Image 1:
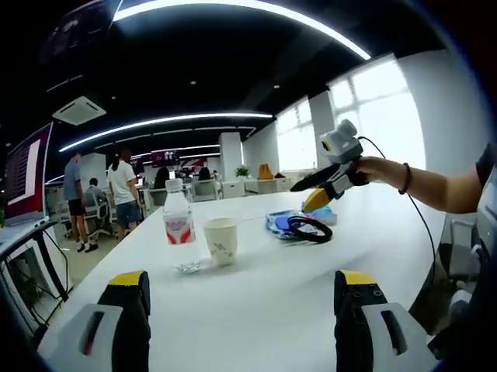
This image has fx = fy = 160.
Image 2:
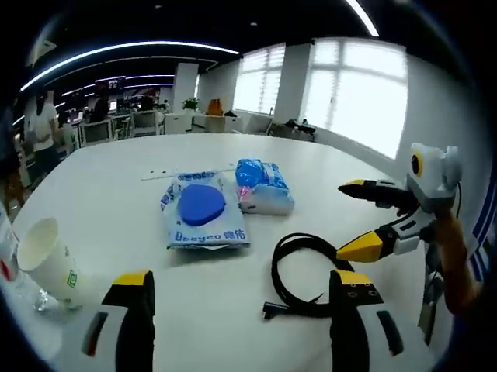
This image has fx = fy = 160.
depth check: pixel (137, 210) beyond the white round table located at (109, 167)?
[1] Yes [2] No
[2]
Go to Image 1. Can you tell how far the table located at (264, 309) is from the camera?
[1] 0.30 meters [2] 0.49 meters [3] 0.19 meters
[3]
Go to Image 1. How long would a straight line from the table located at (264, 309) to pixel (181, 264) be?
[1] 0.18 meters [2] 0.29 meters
[1]
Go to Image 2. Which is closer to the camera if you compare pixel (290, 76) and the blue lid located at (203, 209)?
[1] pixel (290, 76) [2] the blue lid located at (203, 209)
[2]
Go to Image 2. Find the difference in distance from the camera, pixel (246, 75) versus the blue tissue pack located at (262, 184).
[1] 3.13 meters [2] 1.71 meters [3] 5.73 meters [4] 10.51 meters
[1]
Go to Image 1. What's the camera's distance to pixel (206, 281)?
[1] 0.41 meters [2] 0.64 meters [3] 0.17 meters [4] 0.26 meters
[4]
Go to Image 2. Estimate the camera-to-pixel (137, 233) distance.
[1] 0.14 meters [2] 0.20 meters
[2]
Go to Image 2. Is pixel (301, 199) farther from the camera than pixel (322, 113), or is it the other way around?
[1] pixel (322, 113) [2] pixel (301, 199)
[1]
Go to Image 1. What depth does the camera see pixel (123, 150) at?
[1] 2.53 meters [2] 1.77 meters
[2]
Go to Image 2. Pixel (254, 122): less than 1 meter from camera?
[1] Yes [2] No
[2]
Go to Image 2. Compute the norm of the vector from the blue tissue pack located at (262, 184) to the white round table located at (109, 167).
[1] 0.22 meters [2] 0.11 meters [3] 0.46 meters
[3]
